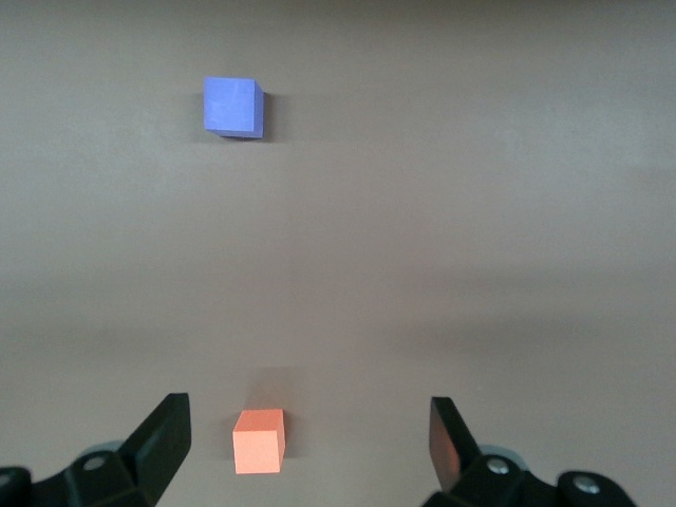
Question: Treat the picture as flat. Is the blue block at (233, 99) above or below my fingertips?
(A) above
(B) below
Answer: A

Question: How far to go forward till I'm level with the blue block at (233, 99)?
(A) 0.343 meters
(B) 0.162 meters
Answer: A

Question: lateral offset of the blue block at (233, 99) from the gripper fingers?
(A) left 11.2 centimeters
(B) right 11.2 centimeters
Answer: A

